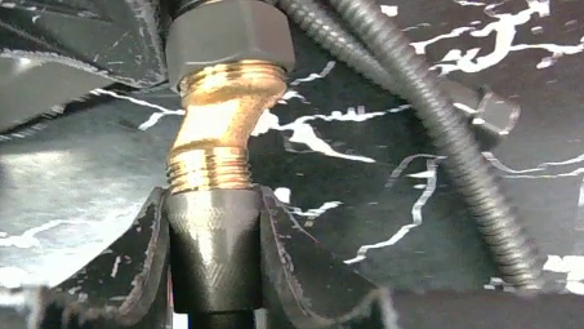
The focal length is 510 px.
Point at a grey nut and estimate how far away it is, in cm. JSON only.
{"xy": [228, 30], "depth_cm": 11.1}
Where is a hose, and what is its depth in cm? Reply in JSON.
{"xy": [515, 253], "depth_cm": 18.6}
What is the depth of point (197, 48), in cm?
11.1
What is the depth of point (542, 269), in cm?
19.1
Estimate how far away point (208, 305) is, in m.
0.10
